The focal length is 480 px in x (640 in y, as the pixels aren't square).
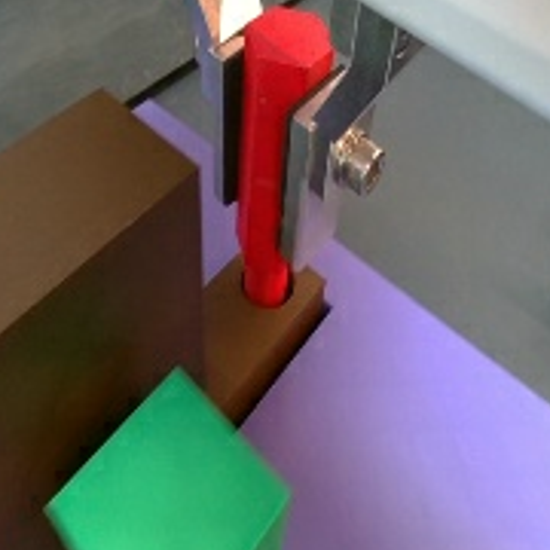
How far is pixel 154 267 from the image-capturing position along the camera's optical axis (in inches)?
3.45

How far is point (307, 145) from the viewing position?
116mm

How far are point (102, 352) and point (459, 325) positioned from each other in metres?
0.210

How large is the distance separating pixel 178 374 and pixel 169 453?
0.042ft

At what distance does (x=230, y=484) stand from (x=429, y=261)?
8.55 inches

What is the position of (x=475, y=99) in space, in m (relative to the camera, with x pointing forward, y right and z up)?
(0.373, 0.150, 0.099)

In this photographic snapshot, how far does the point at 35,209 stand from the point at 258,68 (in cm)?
6.4

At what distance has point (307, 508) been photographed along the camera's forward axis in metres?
0.138

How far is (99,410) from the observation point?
90 millimetres

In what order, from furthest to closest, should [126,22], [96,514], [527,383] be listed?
[126,22]
[527,383]
[96,514]

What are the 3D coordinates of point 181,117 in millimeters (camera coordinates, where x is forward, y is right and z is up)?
(336, -66, 83)

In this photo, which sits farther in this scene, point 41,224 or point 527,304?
point 527,304

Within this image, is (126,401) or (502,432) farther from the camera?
(502,432)

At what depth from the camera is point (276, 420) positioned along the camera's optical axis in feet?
0.499

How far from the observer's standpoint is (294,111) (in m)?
0.119

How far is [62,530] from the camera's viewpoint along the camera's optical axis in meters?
0.077

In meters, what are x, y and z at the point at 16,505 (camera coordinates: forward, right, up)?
(0.081, -0.046, -0.031)

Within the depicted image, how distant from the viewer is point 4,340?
0.217 ft

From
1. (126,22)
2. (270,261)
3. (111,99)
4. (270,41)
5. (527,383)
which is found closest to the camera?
(111,99)

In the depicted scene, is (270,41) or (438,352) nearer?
(270,41)

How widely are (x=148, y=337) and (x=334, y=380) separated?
0.084 meters

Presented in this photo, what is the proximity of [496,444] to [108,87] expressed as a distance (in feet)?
0.931

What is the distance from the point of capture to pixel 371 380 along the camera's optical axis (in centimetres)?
16.3
